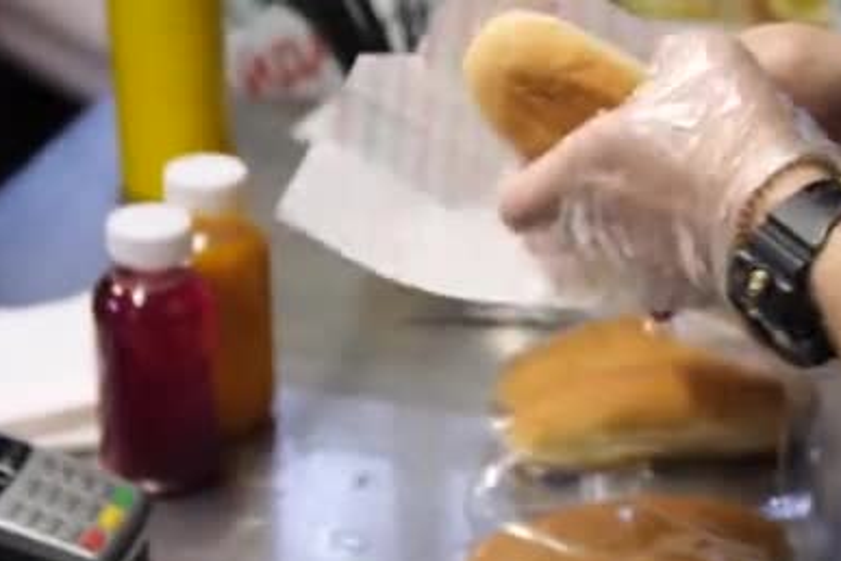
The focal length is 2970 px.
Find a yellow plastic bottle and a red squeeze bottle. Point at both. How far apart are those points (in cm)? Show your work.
Yellow plastic bottle: pixel (231, 283), depth: about 145.0 cm
Red squeeze bottle: pixel (155, 355), depth: about 138.9 cm
Difference in the image plane: about 4.6 cm
Depth difference = 145.0 - 138.9 = 6.1 cm
Straight-line distance = sqrt(difference in the image plane^2 + depth difference^2) = sqrt(4.6^2 + 6.1^2) = 7.6 cm
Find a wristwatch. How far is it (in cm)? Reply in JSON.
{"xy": [792, 264], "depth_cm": 121.2}
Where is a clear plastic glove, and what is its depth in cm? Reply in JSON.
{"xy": [661, 181], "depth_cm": 129.7}
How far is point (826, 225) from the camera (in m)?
1.204
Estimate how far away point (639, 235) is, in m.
1.342
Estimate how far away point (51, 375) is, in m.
1.498
